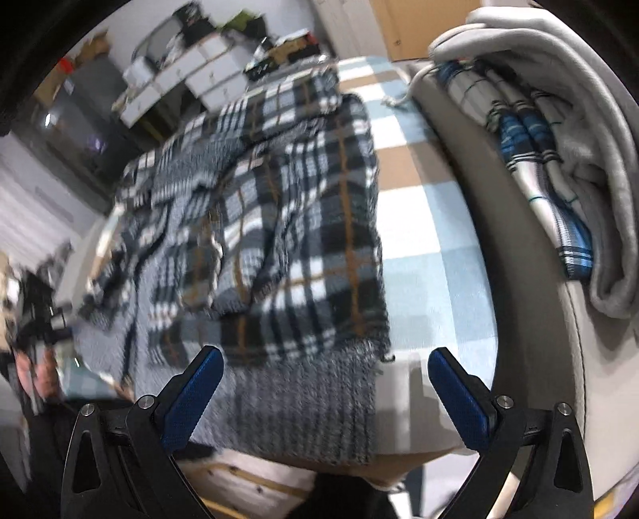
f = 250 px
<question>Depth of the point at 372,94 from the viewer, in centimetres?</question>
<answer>27.5</answer>
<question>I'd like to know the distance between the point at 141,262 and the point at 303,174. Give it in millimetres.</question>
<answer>216</answer>
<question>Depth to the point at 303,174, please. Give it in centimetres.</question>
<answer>21.7</answer>
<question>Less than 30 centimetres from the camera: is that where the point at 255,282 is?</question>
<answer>Yes.</answer>
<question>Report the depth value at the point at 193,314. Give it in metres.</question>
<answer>0.165</answer>
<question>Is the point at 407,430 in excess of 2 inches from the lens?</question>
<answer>Yes.</answer>
